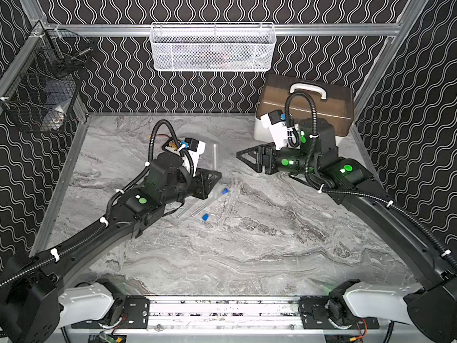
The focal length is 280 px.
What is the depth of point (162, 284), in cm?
81.4
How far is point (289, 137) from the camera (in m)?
0.654
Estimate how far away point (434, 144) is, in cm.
80.7
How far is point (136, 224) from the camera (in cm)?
54.7
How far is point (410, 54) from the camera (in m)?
0.924
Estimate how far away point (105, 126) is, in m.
1.198
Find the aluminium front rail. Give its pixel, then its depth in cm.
(165, 315), 77.2 cm
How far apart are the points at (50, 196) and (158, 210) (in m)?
0.652
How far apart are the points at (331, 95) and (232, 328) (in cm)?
79.4
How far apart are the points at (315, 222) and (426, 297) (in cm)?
50.7
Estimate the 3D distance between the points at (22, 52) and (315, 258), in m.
1.078
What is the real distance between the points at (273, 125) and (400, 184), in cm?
62.9
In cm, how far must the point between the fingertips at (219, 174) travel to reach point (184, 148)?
15.1
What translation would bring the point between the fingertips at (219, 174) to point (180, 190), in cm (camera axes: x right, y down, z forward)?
-9.7, 2.5, -11.4
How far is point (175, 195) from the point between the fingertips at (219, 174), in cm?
16.5
